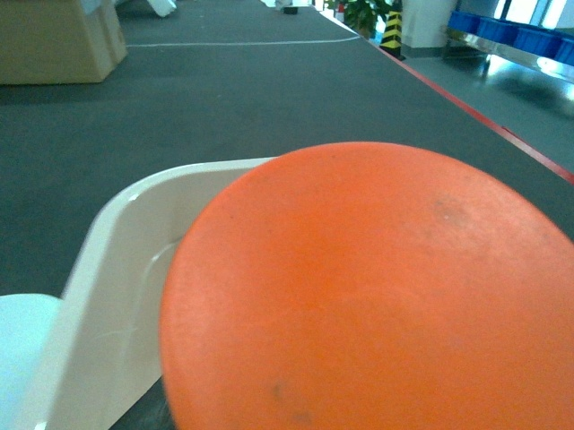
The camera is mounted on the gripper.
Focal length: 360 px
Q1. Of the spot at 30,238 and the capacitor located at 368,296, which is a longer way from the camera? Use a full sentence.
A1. Of the spot at 30,238 and the capacitor located at 368,296, the camera is farther from the spot at 30,238.

